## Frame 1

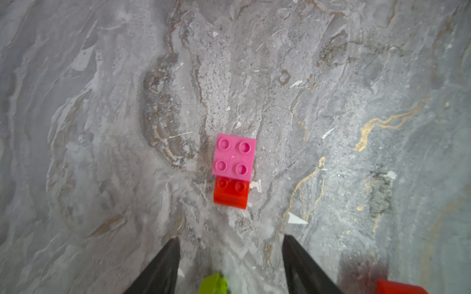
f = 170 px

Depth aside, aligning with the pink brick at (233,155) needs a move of 2 millimetres right and 27 millimetres up.
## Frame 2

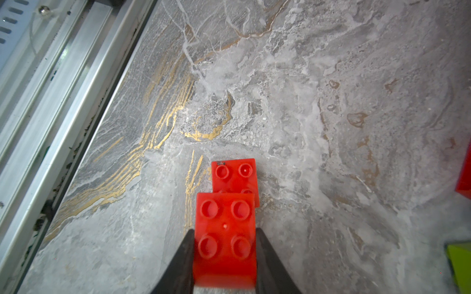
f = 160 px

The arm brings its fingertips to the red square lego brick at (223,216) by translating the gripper 2 millimetres left, 20 millimetres up and 2 millimetres back.
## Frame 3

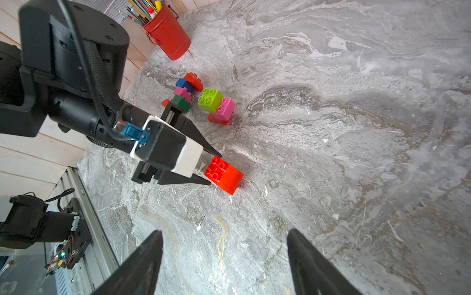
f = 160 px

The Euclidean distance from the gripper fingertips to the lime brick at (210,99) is 218 millimetres.
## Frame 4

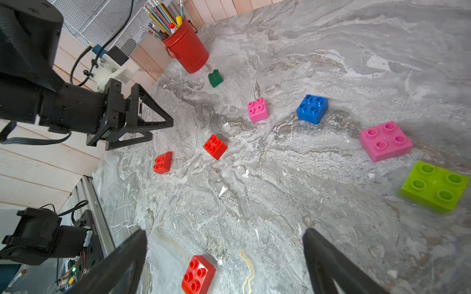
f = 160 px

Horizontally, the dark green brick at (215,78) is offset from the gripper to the left.
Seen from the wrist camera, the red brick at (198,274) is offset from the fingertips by 39 millimetres left.
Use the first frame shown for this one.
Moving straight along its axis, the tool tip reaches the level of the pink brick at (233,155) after 50 millimetres.
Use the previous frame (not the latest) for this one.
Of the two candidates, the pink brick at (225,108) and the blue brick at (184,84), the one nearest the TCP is the pink brick.
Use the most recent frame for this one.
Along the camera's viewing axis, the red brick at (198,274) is 222 millimetres out.
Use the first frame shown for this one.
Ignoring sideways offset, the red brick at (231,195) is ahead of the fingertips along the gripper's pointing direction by 48 millimetres.
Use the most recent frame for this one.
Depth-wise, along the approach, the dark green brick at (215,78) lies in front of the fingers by 388 millimetres.
